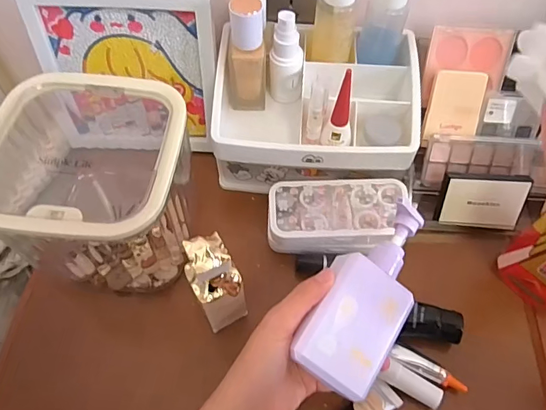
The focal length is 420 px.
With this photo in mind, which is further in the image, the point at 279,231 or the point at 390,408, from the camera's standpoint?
the point at 279,231

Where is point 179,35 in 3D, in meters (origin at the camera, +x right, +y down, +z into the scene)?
(-0.091, -0.166, 0.415)

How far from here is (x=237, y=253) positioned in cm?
44.2

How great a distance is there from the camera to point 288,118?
45.1cm

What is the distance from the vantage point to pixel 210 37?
402 mm

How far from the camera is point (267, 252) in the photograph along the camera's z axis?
44.1 centimetres

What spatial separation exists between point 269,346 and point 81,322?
0.205 metres

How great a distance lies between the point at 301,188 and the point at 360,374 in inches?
7.50

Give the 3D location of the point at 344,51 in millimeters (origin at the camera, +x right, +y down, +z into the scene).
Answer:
(70, -150, 416)

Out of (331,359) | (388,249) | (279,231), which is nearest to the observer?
(331,359)

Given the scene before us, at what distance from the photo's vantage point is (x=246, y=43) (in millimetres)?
384

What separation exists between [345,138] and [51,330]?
0.324 m

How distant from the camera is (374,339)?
0.305m

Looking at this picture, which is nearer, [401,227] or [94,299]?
[401,227]

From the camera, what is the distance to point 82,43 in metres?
0.422

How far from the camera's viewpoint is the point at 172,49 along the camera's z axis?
16.69 inches

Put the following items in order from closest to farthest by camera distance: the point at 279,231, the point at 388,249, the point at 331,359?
1. the point at 331,359
2. the point at 388,249
3. the point at 279,231

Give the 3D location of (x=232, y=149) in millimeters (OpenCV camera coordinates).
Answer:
(-40, -54, 417)

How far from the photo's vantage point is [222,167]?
449mm

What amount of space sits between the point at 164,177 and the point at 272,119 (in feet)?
0.574

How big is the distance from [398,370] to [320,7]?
0.331 m

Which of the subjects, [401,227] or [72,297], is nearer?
[401,227]

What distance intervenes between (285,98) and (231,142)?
3.32 inches
